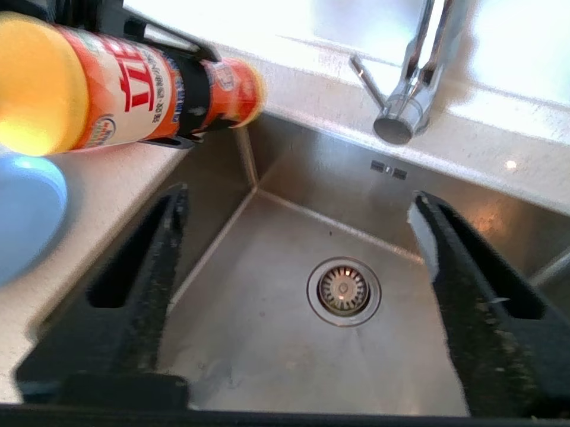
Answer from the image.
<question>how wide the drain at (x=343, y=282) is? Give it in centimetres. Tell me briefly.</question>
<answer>Best guess: 11.8 centimeters.</answer>
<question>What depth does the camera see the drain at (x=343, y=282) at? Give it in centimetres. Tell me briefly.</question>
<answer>63.4 centimeters.</answer>
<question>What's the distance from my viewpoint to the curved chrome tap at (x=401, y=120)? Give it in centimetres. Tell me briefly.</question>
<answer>Around 41.7 centimeters.</answer>
